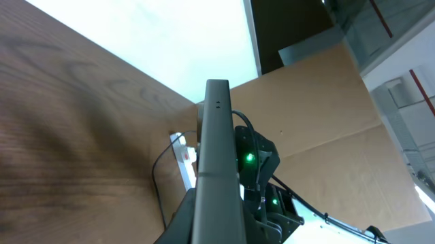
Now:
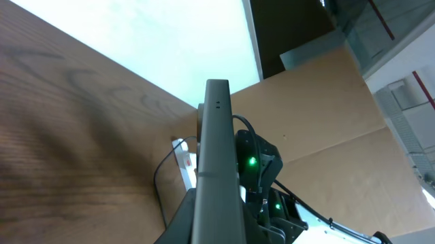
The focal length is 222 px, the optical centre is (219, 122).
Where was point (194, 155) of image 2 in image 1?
[192, 149]
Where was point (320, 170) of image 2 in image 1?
[316, 165]
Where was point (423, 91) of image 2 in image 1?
[420, 89]
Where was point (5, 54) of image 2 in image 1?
[4, 45]
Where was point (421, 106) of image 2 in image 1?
[416, 104]
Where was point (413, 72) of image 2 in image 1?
[410, 70]
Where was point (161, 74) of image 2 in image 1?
[160, 68]
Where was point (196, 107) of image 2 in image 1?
[194, 102]
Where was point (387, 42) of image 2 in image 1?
[385, 40]
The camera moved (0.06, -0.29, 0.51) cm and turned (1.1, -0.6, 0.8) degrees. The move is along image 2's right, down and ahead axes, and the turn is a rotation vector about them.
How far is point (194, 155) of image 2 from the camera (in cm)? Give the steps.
Same point in image 1: (192, 149)
Lens distortion: small
Corrected for the turn = (192, 149) rotated by (-1.1, 0.6, -0.8) degrees = (195, 154)
Parallax in x = 195 - 194 = 1 px, too small to triangulate
Estimated depth ≈ 69.5 cm
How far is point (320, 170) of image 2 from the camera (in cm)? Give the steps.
Same point in image 1: (316, 165)
Lens distortion: small
Corrected for the turn = (316, 165) rotated by (-1.1, 0.6, -0.8) degrees = (320, 168)
Parallax in y = 168 - 170 = -2 px, too small to triangulate
Estimated depth ≈ 92.8 cm
